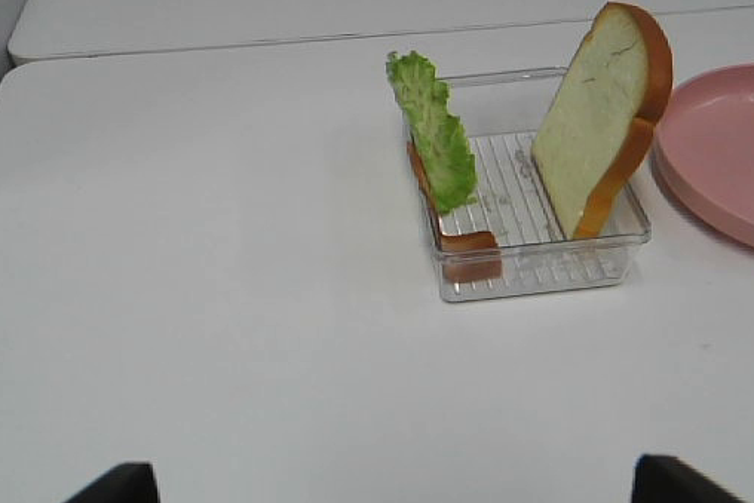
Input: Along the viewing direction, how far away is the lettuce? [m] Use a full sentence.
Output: The photo places the lettuce at a depth of 0.523 m.
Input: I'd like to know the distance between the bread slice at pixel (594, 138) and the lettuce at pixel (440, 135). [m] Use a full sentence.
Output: The distance from the bread slice at pixel (594, 138) to the lettuce at pixel (440, 135) is 0.110 m.
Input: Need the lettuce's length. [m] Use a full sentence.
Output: The true length of the lettuce, not its pixel size, is 0.109 m.
